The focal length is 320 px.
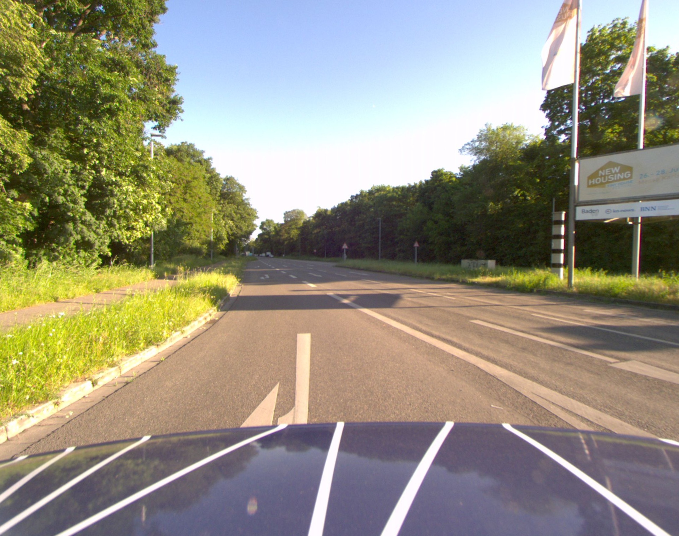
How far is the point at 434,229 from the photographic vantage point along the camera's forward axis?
1729 inches

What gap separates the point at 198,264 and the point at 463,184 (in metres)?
38.1

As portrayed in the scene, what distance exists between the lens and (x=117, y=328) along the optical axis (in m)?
6.03

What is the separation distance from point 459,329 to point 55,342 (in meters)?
6.80

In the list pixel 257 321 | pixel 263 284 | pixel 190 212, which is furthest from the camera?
pixel 190 212

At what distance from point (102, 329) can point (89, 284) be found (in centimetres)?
922

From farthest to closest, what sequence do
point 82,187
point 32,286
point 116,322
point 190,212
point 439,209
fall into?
point 439,209 > point 190,212 > point 82,187 > point 32,286 > point 116,322

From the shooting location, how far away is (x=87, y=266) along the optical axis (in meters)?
13.1

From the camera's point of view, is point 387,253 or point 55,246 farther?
point 387,253

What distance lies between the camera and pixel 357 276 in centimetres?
2236

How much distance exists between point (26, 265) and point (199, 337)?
10.3 m

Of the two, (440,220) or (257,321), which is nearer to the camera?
(257,321)

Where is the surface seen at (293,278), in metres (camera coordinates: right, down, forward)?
(-2.99, 0.69, 21.30)

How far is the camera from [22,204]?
1150 centimetres

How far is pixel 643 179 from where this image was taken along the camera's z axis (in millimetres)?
9676

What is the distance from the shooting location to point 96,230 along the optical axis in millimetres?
13661

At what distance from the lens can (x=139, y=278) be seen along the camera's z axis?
52.0 ft

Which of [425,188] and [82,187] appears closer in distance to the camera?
[82,187]

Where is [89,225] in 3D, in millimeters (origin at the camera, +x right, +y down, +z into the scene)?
(-10227, -1747, 13269)

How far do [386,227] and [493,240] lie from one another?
28.0m

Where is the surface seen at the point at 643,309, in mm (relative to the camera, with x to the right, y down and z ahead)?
(8027, 1080, 8472)

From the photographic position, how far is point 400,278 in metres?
20.0

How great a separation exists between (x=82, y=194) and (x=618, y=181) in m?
19.8
